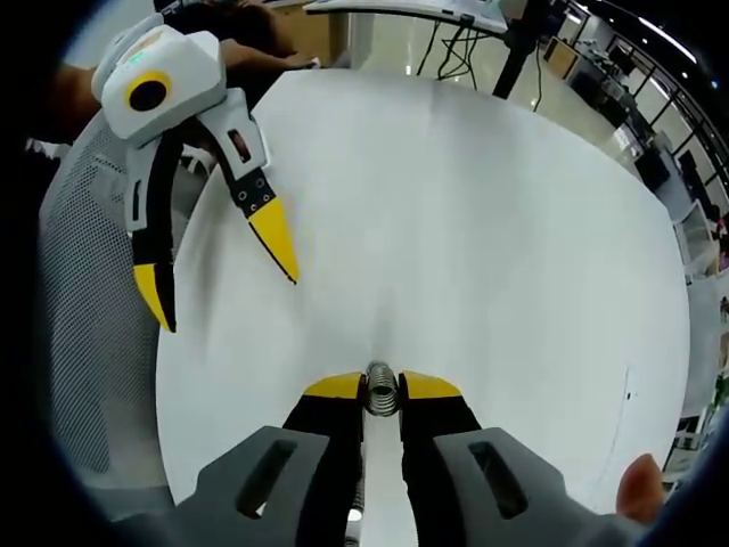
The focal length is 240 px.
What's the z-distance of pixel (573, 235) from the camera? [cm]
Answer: 21.8cm
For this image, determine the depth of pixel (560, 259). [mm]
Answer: 206mm
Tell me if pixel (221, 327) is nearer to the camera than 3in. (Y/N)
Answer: N
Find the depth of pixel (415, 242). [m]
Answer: 0.202m
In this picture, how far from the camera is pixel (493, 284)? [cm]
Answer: 19.3cm
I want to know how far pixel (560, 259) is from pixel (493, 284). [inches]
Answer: 4.1in
